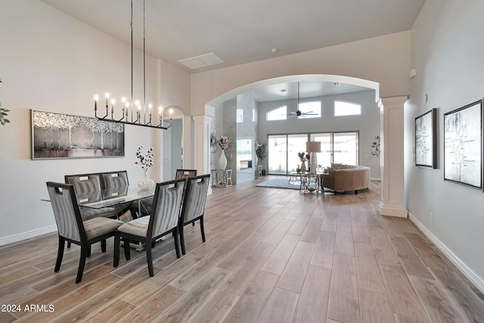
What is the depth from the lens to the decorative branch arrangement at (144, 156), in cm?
323.4
